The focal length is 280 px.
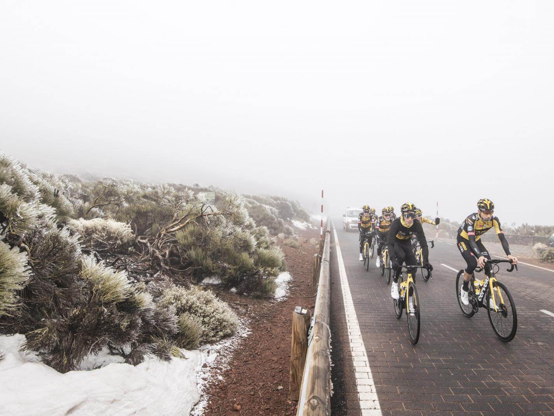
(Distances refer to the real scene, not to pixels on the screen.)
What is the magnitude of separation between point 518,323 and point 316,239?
40.9 ft

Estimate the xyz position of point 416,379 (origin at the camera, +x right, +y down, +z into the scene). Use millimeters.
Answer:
(1695, 2082, 3461)

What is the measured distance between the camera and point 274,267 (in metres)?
7.94

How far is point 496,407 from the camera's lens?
9.74ft

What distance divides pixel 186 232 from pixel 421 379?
214 inches

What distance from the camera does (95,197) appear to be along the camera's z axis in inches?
310

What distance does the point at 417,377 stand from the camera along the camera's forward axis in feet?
11.4

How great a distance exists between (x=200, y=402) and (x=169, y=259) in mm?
3964

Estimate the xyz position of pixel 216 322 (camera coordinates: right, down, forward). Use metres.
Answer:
(-0.98, 1.85, 4.52)

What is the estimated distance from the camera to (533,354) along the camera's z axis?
4005mm

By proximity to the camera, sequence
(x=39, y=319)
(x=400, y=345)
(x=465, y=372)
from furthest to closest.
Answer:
(x=400, y=345)
(x=465, y=372)
(x=39, y=319)

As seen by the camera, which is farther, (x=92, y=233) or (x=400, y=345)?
(x=92, y=233)

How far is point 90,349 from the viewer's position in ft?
9.43

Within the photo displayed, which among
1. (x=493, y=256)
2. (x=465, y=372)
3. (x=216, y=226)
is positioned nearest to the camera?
(x=465, y=372)

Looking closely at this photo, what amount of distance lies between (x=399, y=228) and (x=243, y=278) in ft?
12.2

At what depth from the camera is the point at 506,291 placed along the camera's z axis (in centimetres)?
439

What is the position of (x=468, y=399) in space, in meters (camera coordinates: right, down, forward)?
(2.06, 2.07, 3.08)

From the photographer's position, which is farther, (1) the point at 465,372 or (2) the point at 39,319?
(1) the point at 465,372

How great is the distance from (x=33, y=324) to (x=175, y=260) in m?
4.01

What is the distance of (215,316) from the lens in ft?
15.0

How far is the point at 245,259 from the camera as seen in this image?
6.81m

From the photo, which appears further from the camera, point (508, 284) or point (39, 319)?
point (508, 284)

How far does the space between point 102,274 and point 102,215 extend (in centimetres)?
513
